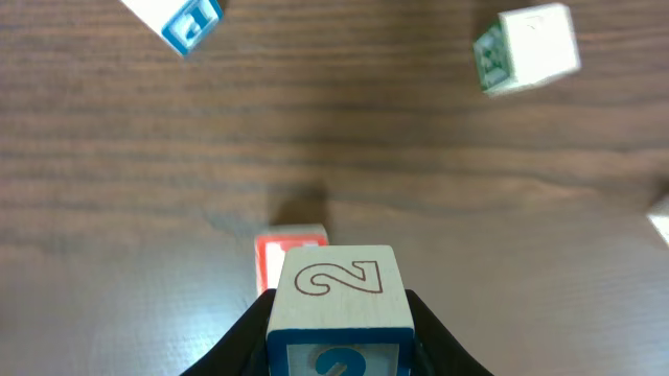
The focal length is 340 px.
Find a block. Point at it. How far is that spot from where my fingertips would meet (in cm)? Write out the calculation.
Where the fingertips would meet: pixel (333, 308), depth ≈ 9.5 cm
Block: pixel (340, 328), depth ≈ 7.0 cm
Forward = object depth − fingertip depth = 7.0 − 9.5 = -2.5 cm
Right of the fingertips ≈ 0.2 cm
Down from the fingertips ≈ -0.5 cm
Distance = √(forward² + right² + down²) = √((-2.5)² + 0.2² + (-0.5)²) = 2.6 cm
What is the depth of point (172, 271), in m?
0.17
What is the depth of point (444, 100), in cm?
17.8
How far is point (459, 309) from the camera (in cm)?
17.9
